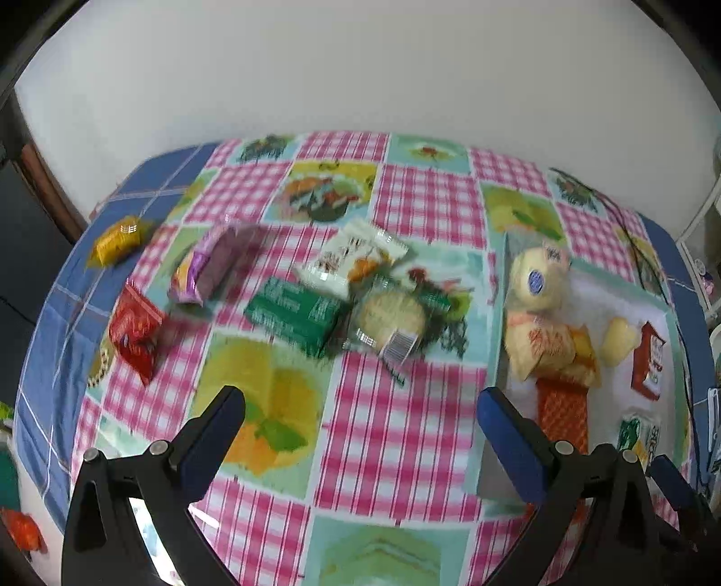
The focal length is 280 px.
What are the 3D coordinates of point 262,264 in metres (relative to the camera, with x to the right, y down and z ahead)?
(-0.096, -0.045, 0.262)

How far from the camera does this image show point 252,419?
0.19 metres

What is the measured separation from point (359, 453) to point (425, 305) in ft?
0.41

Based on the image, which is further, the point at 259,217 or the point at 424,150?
the point at 424,150

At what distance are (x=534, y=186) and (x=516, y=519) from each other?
0.40 m

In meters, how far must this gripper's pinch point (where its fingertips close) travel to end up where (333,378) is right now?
0.08

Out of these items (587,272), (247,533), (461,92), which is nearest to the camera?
(247,533)

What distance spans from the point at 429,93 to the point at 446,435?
427 millimetres

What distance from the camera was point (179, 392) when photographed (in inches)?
7.85

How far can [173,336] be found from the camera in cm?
22.5

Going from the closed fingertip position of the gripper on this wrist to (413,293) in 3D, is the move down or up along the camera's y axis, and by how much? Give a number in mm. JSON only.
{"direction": "up", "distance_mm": 48}

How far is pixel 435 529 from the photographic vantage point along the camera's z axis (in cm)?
14.7

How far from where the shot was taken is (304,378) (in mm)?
207

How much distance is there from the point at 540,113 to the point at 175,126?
2.237 feet

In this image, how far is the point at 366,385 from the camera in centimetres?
20.3

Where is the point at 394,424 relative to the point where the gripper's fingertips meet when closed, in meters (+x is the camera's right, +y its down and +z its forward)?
(0.025, 0.049, 0.058)

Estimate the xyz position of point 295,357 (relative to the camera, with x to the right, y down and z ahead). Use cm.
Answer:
(-5.1, 3.8, 21.5)

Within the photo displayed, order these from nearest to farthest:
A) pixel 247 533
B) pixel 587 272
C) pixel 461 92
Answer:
pixel 247 533, pixel 587 272, pixel 461 92

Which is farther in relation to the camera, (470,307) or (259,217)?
(259,217)

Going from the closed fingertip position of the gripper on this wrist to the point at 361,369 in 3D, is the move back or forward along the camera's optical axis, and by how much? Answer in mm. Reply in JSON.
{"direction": "forward", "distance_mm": 79}

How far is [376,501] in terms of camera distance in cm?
16.0

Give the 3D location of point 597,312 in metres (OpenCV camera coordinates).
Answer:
(0.259, 0.002, 0.219)

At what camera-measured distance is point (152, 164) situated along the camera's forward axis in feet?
1.38

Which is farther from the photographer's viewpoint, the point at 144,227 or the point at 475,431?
the point at 144,227

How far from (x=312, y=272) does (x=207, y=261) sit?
0.10 metres

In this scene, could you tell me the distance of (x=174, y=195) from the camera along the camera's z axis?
339 mm

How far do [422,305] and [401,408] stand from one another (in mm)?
80
